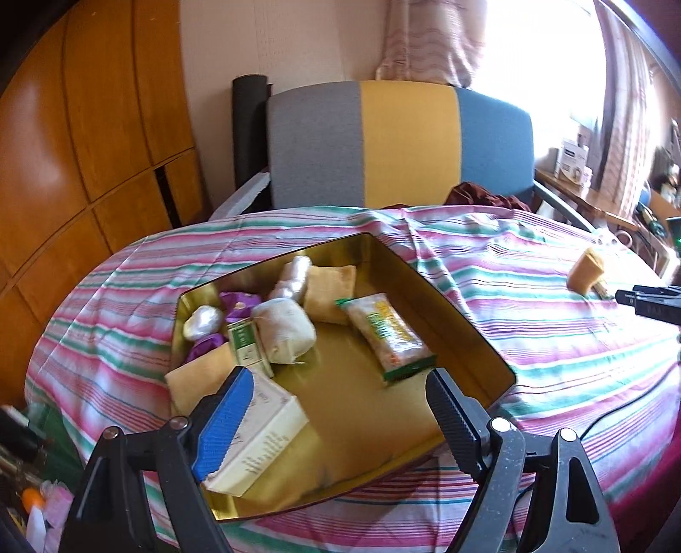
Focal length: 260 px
<question>How much extra depth does the spot at pixel (141, 235) have over the spot at pixel (273, 271) (cm)? Leave out the unit.</question>
<answer>47.2</answer>
<question>How much extra depth does the spot at pixel (427, 126) have over the spot at pixel (443, 288) (cm)? Leave out the unit.</question>
<answer>45.7</answer>
<question>How much extra depth does the spot at pixel (405, 280) have over the spot at pixel (216, 483) (cm)? Leave out the unit.</question>
<answer>17.8</answer>
